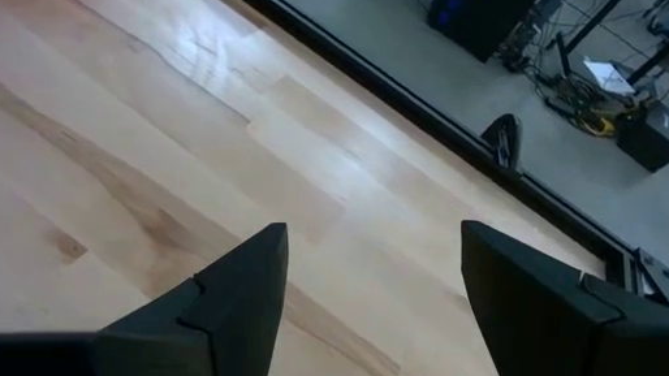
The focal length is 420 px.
pixel (644, 31) z distance from camera: 3.590 m.
pixel (534, 109)-pixel (413, 202) closer to camera: Pixel (413, 202).
distant one of pixel (255, 325), pixel (479, 355): Pixel (479, 355).
depth to pixel (260, 52): 0.379 m.
range to pixel (635, 264): 0.377 m.
real distance pixel (413, 202) to pixel (534, 109): 2.490 m.
Distance (pixel (635, 264), pixel (260, 52)): 0.389 m.
Distance (pixel (644, 31), pixel (255, 325)): 4.674 m.
